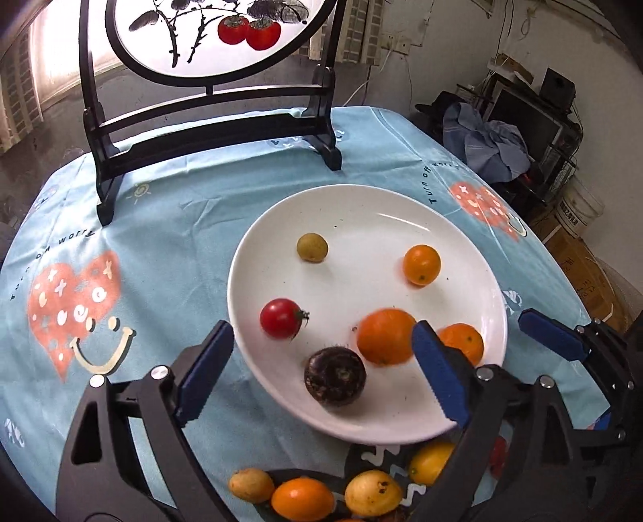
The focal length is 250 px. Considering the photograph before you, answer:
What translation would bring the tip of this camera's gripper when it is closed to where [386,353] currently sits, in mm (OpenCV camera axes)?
(43, 31, 19)

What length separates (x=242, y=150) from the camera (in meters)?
0.354

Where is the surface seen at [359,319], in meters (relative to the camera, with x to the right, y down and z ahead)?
(0.032, 0.054, 0.201)

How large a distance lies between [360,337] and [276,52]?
12.91 inches

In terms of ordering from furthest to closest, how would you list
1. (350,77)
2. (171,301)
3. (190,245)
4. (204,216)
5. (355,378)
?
(350,77), (204,216), (190,245), (171,301), (355,378)

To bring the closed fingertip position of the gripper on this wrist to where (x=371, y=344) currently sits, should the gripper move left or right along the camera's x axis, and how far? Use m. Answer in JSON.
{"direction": "right", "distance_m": 0.034}

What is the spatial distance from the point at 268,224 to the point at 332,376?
140 mm

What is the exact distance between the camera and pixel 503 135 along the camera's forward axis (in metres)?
0.844

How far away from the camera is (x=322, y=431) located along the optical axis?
0.118 m

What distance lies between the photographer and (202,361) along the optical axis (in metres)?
0.080

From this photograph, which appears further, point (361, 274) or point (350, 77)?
point (350, 77)

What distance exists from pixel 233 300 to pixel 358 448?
5.57 inches

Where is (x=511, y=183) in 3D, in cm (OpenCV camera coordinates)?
(73.6, -27.5, 71.6)

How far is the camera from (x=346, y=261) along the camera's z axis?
0.782 feet

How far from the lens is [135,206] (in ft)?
0.803

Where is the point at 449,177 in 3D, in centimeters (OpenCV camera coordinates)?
(22.0, -13.2, 36.8)

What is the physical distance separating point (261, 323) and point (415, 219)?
0.206 m

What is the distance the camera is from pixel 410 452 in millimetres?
134

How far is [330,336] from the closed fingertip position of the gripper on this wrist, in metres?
0.064

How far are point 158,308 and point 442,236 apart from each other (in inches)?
11.88

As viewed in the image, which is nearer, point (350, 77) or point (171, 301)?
point (171, 301)

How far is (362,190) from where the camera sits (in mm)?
273

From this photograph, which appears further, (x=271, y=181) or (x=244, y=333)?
(x=271, y=181)

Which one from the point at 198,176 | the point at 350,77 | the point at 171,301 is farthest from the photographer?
the point at 350,77

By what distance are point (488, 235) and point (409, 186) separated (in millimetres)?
139

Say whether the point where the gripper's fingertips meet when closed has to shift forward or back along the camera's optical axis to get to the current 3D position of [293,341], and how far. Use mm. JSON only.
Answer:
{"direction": "forward", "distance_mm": 48}

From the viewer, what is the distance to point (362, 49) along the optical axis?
25.56 inches
